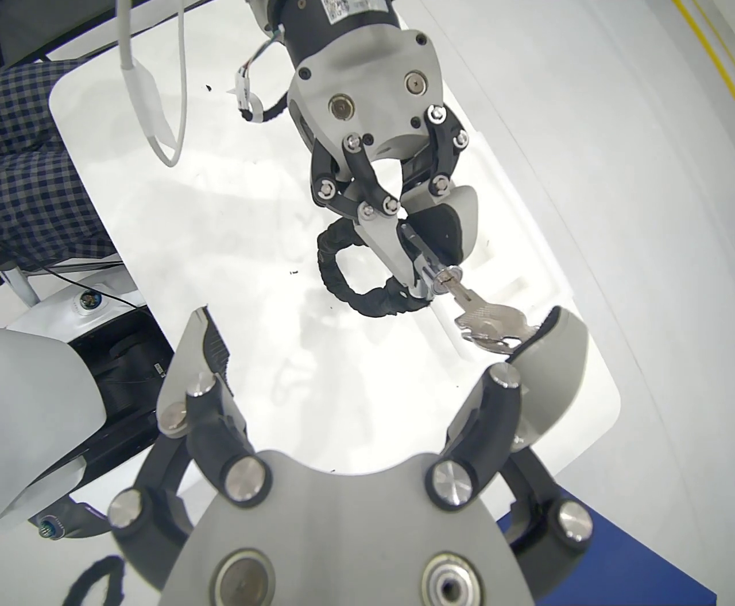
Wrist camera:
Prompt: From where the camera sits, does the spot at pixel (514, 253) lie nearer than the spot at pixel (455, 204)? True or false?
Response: False.

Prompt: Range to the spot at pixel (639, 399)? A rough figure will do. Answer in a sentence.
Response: That's 1.13m.

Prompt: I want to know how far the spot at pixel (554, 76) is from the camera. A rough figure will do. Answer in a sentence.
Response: It's roughly 1.21m from the lens.

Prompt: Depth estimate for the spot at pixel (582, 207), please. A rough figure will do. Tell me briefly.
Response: 1.17m or so.

